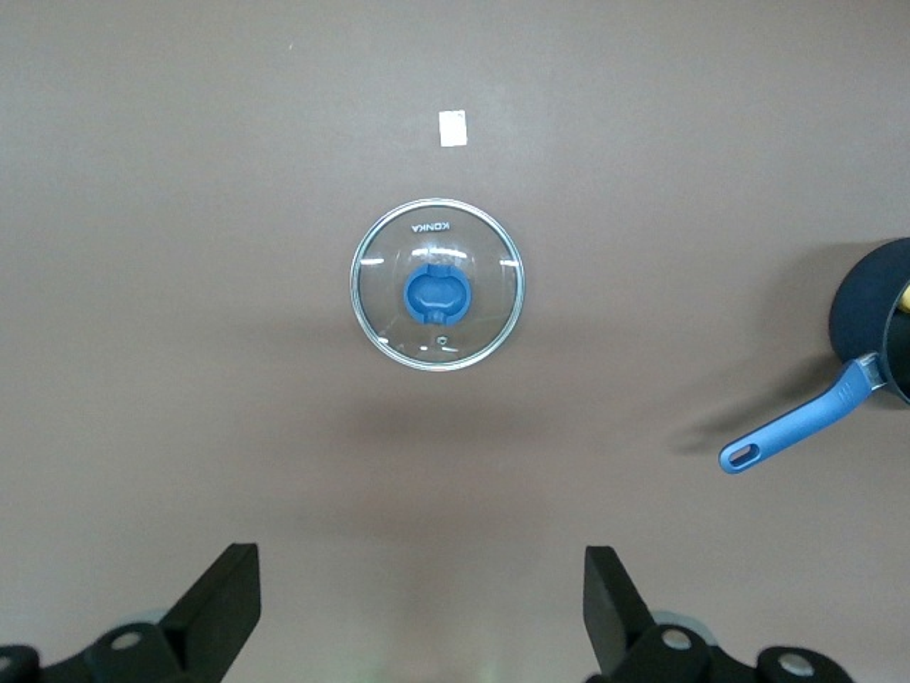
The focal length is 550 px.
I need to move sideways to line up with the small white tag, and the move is 0.004 m to the right.
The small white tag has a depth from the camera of 0.512 m.
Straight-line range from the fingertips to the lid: 0.357 m.
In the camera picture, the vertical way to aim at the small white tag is up.
